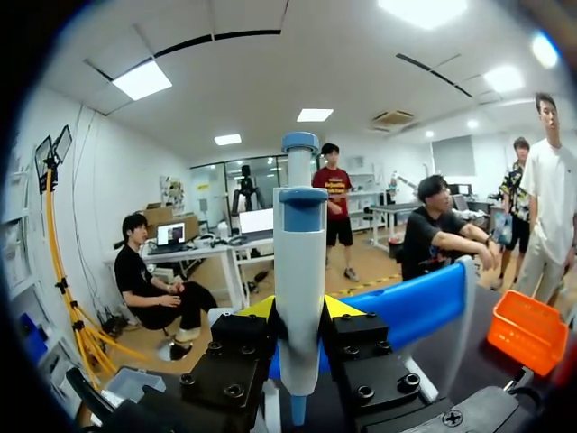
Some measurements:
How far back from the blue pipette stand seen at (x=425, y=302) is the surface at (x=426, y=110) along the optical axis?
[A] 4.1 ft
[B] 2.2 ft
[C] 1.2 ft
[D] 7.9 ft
D
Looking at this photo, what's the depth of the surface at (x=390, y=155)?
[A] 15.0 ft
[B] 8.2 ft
A
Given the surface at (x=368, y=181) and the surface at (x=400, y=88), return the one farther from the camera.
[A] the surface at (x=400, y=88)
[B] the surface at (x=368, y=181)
B
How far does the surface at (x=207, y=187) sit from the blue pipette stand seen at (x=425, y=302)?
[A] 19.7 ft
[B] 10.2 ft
A
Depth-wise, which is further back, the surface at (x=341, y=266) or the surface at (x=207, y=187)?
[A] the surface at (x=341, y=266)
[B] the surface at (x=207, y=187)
B
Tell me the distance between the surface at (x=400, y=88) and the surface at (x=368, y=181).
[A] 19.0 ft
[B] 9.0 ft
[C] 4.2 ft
B
